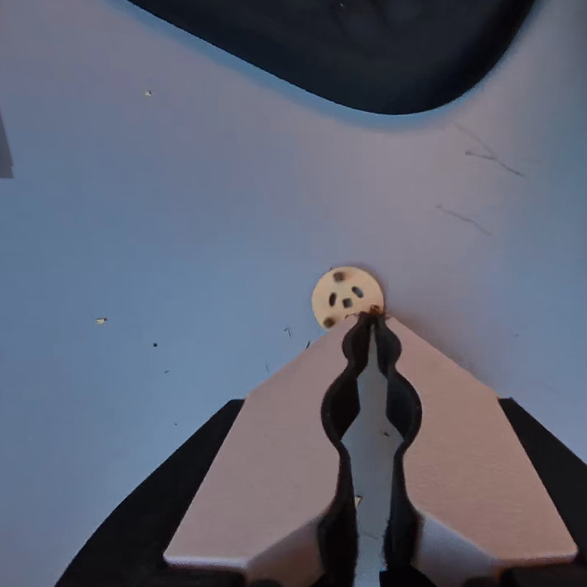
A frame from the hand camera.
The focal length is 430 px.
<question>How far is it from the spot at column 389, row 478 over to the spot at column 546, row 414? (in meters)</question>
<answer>0.062 m</answer>
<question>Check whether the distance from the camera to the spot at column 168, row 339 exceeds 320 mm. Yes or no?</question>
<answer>no</answer>
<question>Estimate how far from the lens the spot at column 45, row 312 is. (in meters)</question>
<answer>0.196 m, roughly.</answer>
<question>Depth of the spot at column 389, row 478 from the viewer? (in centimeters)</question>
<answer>14.9 cm, roughly.</answer>
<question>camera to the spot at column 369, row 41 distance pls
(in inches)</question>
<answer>About 5.8 in from the camera.</answer>
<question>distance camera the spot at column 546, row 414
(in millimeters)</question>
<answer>It's roughly 134 mm from the lens.</answer>
